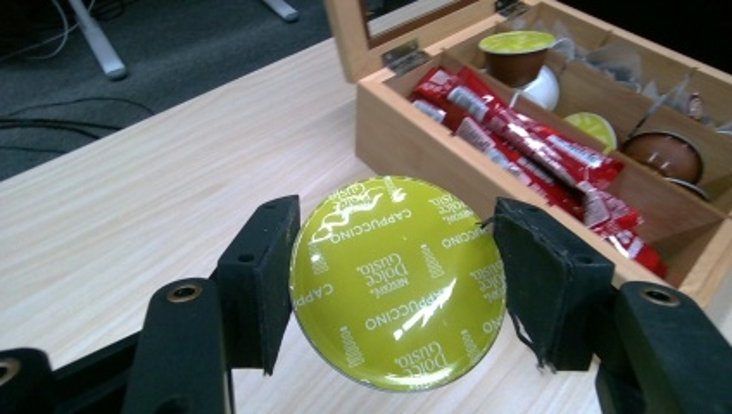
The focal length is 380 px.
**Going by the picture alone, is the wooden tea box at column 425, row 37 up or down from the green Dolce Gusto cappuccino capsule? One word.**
up

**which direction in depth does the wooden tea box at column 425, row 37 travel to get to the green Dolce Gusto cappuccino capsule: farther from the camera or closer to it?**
closer

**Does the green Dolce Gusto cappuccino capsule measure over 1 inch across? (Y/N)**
Y

